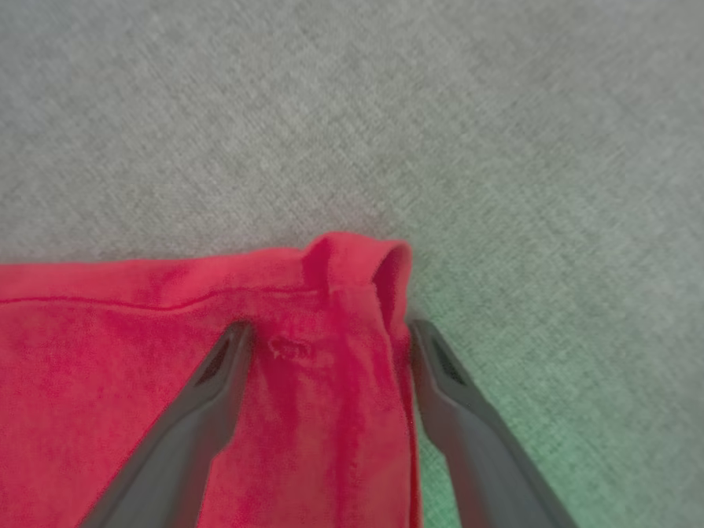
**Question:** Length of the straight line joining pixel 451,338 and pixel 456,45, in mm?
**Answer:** 83mm

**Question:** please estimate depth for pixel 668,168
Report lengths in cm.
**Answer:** 11.4cm

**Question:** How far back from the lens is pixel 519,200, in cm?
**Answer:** 11.1cm

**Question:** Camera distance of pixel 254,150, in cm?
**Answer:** 10.6cm

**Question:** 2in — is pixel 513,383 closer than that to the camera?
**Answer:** No

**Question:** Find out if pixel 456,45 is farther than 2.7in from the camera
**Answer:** Yes

